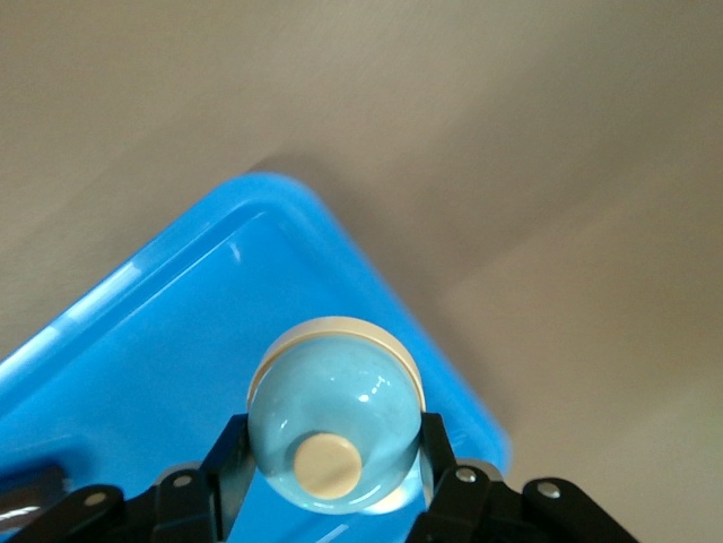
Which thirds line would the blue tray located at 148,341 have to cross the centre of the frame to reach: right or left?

Right.

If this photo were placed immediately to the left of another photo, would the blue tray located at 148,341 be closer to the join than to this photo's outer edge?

No.

